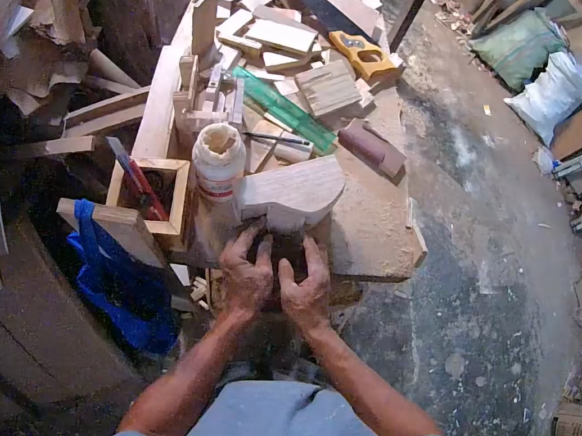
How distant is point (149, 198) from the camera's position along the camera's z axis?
0.469 metres

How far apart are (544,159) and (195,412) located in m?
2.594

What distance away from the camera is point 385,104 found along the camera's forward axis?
0.703 metres

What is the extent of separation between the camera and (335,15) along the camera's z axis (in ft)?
2.366

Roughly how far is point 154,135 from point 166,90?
90 millimetres

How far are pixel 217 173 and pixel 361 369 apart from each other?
0.336 metres

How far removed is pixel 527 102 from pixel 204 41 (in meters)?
2.328

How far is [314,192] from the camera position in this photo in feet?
1.634

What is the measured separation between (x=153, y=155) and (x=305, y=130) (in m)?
0.289

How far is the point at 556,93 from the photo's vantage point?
1724mm

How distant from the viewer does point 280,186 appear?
19.50 inches

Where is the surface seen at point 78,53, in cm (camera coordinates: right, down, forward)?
(-55.3, -41.0, 69.2)

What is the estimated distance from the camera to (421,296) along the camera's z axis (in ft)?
5.068

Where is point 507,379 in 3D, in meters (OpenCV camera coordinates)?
(1.146, 0.894, 1.443)

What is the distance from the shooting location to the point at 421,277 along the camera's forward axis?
1596 mm

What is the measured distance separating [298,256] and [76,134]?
603 millimetres

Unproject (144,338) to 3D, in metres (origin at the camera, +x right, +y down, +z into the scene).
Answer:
(-0.287, 0.240, 0.607)

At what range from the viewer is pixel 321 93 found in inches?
25.01
